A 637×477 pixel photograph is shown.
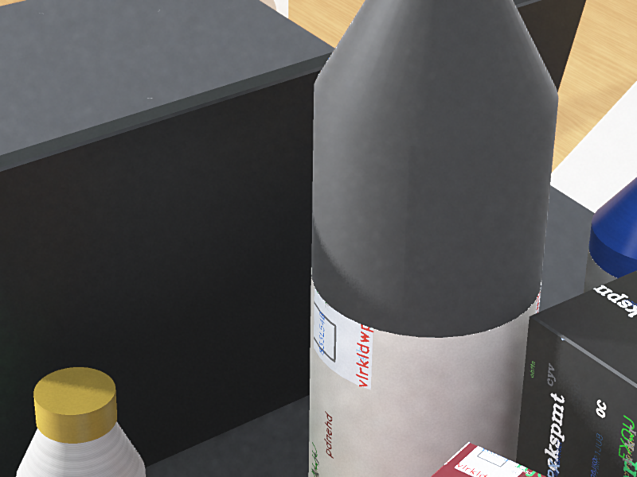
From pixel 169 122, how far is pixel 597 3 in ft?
9.200

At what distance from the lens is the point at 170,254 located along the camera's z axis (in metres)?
0.701

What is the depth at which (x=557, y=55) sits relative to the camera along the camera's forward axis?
2.584 feet

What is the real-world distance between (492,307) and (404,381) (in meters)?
0.043

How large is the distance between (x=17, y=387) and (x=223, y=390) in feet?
0.411

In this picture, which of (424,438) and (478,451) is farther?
(424,438)

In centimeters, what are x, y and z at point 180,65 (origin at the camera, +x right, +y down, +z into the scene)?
(-9.5, -12.0, 117.3)

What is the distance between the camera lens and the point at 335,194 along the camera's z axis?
60.4 cm

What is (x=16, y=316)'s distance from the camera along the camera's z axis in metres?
0.665

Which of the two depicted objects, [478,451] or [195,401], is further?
[195,401]

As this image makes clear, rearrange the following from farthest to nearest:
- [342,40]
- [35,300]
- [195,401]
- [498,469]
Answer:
[195,401] > [35,300] > [342,40] > [498,469]

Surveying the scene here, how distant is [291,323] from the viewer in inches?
31.15

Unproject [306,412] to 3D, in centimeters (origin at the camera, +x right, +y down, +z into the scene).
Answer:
(-0.6, 8.5, 83.2)

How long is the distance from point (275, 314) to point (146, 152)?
150 millimetres

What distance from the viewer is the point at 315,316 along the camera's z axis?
2.118ft

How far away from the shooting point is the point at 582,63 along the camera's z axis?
311.3 centimetres

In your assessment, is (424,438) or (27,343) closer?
(424,438)

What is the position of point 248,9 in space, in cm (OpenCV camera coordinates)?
(-5.2, -17.0, 125.7)

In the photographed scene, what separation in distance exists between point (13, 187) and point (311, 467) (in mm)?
170

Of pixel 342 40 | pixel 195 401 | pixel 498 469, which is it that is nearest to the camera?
pixel 498 469

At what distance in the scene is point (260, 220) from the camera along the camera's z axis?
725 millimetres

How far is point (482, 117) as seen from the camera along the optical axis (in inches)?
22.63

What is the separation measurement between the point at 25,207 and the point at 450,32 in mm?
173
